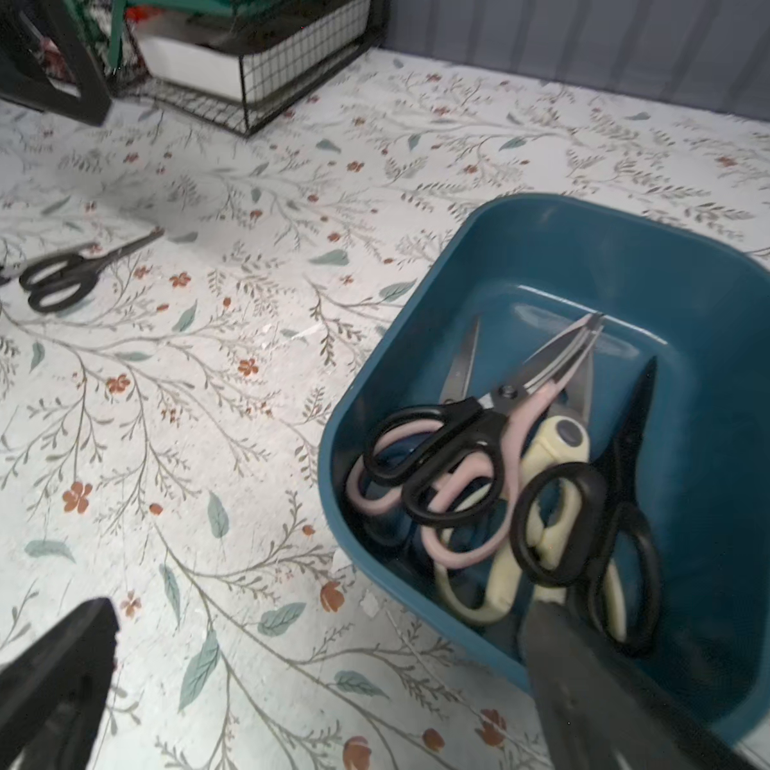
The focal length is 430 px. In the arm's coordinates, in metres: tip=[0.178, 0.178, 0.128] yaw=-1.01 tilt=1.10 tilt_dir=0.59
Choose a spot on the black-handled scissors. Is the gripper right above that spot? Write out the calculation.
Black-handled scissors: pixel (606, 479)
Where the gripper would land: (341, 672)
Gap right in the image ≈ 0.135 m
Gap up in the image ≈ 0.074 m
Image right, in the arm's axes = (cos(yaw), sin(yaw)) = (cos(-1.01), sin(-1.01)) = (0.532, -0.847)
Image up, in the arm's axes = (-sin(yaw), cos(yaw)) = (0.847, 0.532)
Move = gap right × image right + gap up × image up = 0.135 × (0.532, -0.847) + 0.074 × (0.847, 0.532) = (0.134, -0.075) m
Goal = tip + move = (0.178, 0.178) + (0.134, -0.075) = (0.312, 0.103) m
Length of the move = √(0.134² + (-0.075)²) = 0.154 m
Lined up (within 0.02 m)? 0.154 ≥ 0.02, so no
